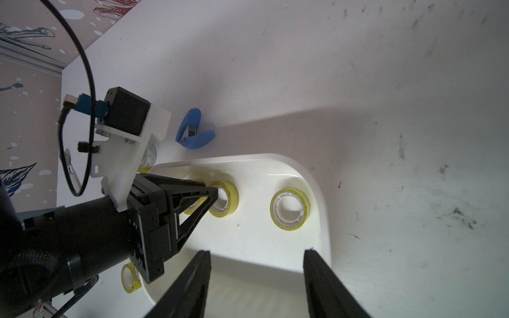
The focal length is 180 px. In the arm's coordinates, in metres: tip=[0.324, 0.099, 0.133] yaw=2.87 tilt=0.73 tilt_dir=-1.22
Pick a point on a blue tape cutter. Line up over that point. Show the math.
Blue tape cutter: pixel (193, 129)
Spot straight below the gripper: (302, 218)
Error right in the image ~ -0.171 m
Error up in the image ~ 0.111 m
Image right, in the arm's axes = (cos(yaw), sin(yaw)) = (cos(2.87), sin(2.87)) = (-0.963, 0.268)
Image up, in the arm's axes = (-sin(yaw), cos(yaw)) = (-0.268, -0.963)
Move = error right * image right + error up * image up = -0.171 * (-0.963, 0.268) + 0.111 * (-0.268, -0.963) = (0.135, -0.153) m
Goal = tip + move = (0.324, 0.099) + (0.135, -0.153) = (0.459, -0.054) m
Length of the move = sqrt(0.135**2 + (-0.153)**2) = 0.204 m
Lined up before the move (within 0.02 m)? 0.204 >= 0.02, so no
